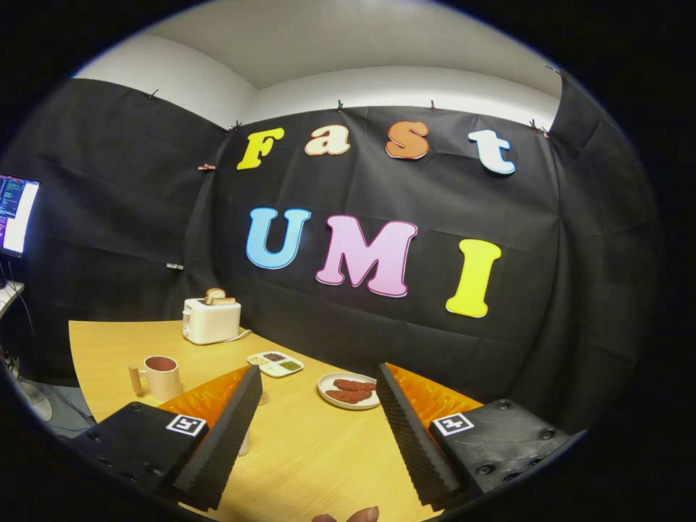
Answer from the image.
farther from lens, the cup near (163, 375) or the divided white dish near (275, 363)	The divided white dish
greater camera distance (the cream toaster near (211, 321), the white plate near (328, 391))	The cream toaster
camera depth of the point at (291, 107)	1.256 meters
estimated 3D distance, the cup near (163, 375) to the cream toaster near (211, 321)	0.427 meters
the point at (187, 213) z distance from camera	1.215 meters
the point at (229, 283) depth	1.071 meters
